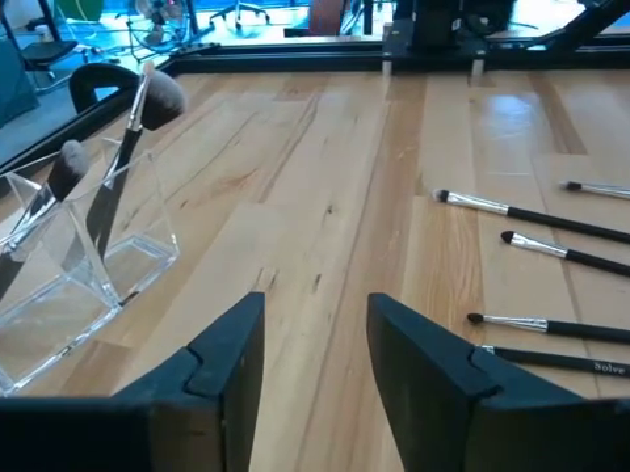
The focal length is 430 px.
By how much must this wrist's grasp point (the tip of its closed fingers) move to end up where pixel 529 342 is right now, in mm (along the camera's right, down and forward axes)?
(105, 33, 109)

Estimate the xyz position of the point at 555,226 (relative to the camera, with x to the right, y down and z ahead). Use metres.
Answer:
(0.156, -0.006, 0.289)

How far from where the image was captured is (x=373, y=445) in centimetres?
18.0

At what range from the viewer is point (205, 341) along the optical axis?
0.075 meters

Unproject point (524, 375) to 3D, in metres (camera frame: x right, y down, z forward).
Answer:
(0.032, 0.022, 0.068)

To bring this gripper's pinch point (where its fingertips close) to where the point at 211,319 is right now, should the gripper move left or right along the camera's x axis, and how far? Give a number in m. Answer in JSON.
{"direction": "left", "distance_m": 0.060}

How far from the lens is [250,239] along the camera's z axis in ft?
0.972

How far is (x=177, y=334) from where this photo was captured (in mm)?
231

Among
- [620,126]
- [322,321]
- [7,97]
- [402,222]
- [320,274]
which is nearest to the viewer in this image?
[322,321]

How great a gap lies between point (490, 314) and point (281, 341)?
4.42 inches

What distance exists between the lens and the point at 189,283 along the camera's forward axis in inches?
10.37

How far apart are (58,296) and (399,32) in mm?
529

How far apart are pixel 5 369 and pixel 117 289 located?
7.3 cm

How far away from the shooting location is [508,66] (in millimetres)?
533

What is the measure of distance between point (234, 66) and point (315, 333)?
500mm

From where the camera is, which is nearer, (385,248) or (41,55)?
(385,248)

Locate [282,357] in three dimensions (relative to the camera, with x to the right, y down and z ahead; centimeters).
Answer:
(-1.7, 6.2, 21.7)

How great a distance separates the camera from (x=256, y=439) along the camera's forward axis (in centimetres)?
18.3

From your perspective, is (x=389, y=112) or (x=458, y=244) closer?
(x=458, y=244)

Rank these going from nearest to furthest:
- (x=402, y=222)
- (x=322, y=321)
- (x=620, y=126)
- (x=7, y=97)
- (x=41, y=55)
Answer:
1. (x=322, y=321)
2. (x=402, y=222)
3. (x=620, y=126)
4. (x=7, y=97)
5. (x=41, y=55)

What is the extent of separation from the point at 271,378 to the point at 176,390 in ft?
0.513

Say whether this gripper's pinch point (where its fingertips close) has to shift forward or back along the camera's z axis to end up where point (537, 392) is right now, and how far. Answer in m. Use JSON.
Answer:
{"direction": "back", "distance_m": 0.047}

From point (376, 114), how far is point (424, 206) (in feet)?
0.574

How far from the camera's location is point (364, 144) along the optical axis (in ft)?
1.314

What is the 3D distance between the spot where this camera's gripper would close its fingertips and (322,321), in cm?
12.8

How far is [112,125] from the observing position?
1.588ft

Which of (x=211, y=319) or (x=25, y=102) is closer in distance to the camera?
(x=211, y=319)
